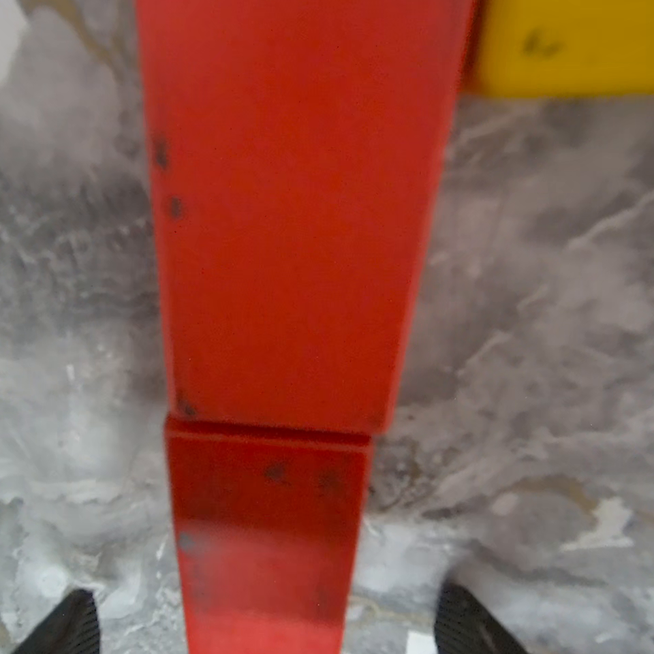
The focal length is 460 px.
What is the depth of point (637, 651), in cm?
10.0
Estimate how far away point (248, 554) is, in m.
0.071
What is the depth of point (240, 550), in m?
0.070
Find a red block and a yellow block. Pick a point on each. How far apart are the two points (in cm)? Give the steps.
Red block: pixel (267, 490), depth ≈ 6.4 cm
Yellow block: pixel (594, 22), depth ≈ 3.8 cm
Difference across the image ≈ 5.2 cm
Depth difference = 6.4 - 3.8 = 2.6 cm
Total distance = √(difference across the image² + depth difference²) = √(5.2² + 2.6²) = 5.8 cm
